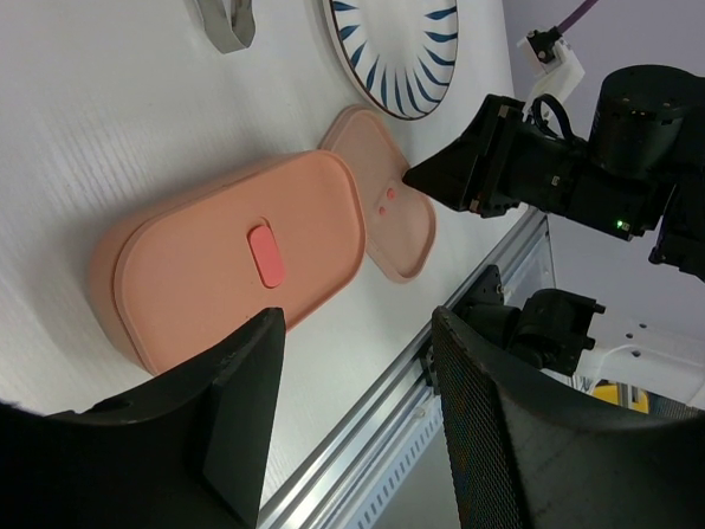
Looking through the camera, the spot at (351, 417) is about 445 mm away.
The spot at (75, 128) lies at roughly 244 mm from the camera.
A string stretched from the spot at (351, 417) to the spot at (39, 318) would measure 288 mm.
The spot at (338, 303) is at a depth of 416 mm.
